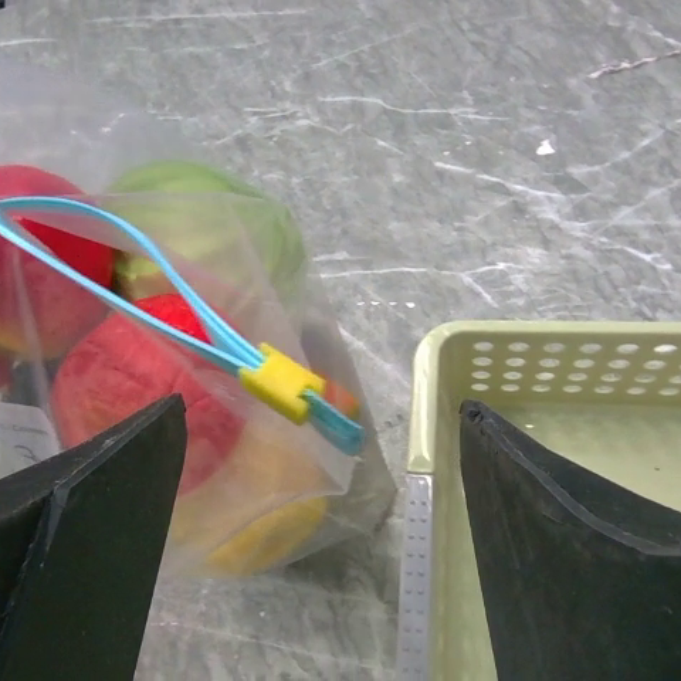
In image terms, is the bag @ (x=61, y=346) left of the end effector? Yes
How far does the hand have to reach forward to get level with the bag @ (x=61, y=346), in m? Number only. 0.046
